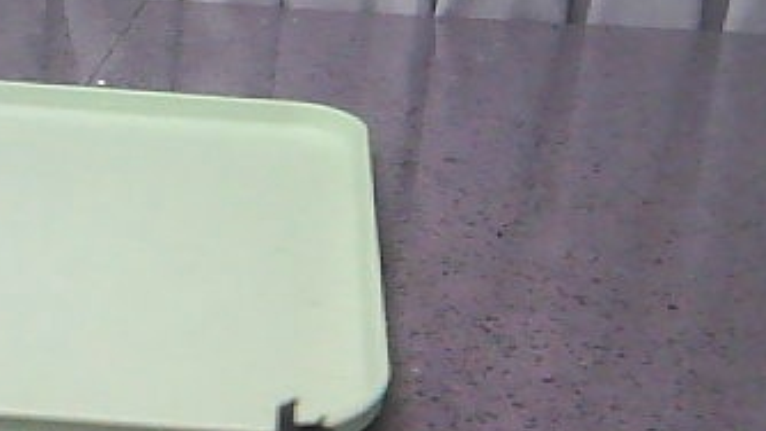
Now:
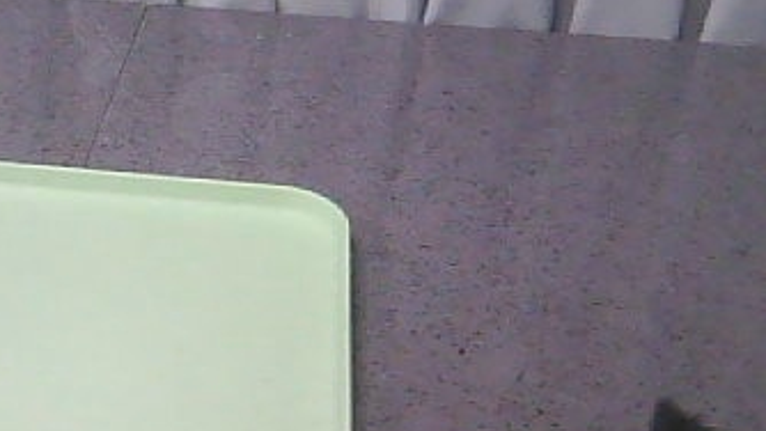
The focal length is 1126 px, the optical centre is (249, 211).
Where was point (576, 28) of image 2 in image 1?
[594, 19]
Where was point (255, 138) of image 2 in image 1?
[261, 84]
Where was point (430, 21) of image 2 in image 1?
[441, 12]
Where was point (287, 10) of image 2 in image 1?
[292, 4]
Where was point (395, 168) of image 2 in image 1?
[413, 106]
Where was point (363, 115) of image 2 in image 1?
[376, 71]
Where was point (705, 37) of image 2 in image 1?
[728, 27]
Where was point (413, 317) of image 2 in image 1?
[443, 209]
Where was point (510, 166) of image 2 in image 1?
[537, 107]
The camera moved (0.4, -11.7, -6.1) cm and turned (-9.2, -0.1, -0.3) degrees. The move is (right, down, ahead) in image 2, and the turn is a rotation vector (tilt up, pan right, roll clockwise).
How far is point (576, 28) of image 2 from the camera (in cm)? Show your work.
In image 1: (594, 19)
Lens distortion: small
Corrected for the turn = (594, 19) rotated by (9.2, 0.1, 0.3) degrees = (612, -172)
Shift in y = -172 - 28 = -200 px
Pixels from centre = -172 - 211 = -383 px
Depth = (focal length × move down - pixels from centre × move ahead) / shift = (1126 × (-11.7) - (-383) × (-6.1)) / (-200) = (-13174.2 - 2336.3) / (-200) = -15510.5 / (-200) = 77.6 cm
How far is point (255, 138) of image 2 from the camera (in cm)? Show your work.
In image 1: (261, 84)
Lens distortion: small
Corrected for the turn = (261, 84) rotated by (9.2, 0.1, 0.3) degrees = (265, -104)
Shift in y = -104 - 138 = -242 px
Pixels from centre = -104 - 211 = -315 px
Depth = (focal length × move down - pixels from centre × move ahead) / shift = (1126 × (-11.7) - (-315) × (-6.1)) / (-242) = (-13174.2 - 1921.5) / (-242) = -15095.7 / (-242) = 62.4 cm
